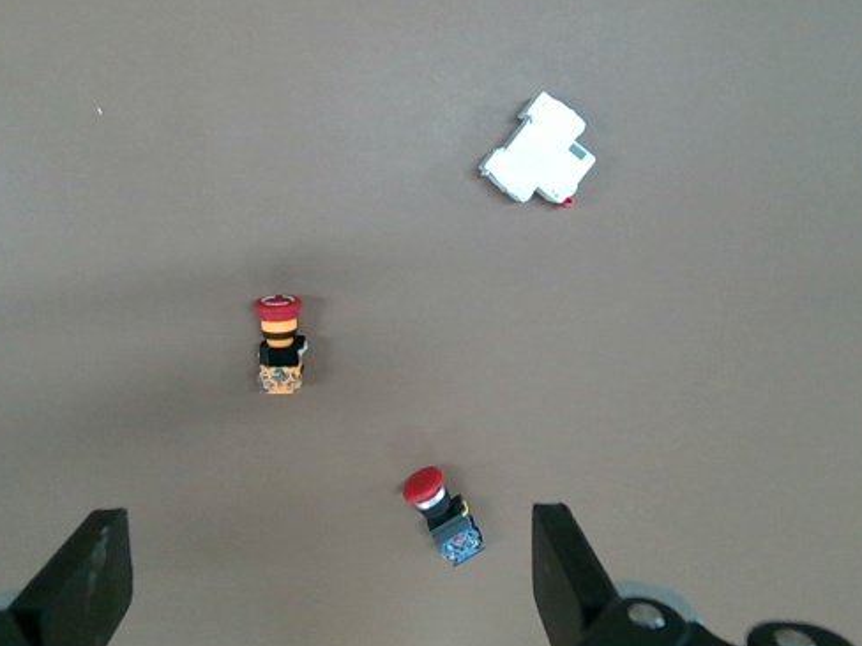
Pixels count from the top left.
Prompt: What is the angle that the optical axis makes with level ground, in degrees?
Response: Around 77°

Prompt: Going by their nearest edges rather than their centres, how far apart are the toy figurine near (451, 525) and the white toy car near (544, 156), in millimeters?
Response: Around 236 mm

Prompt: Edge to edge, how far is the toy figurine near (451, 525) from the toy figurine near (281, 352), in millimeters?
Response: Around 124 mm

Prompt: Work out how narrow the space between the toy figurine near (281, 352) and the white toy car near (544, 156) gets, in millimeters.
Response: Around 176 mm

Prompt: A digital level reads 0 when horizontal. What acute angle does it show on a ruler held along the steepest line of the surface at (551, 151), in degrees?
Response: Around 0°

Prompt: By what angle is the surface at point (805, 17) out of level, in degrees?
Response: Around 0°

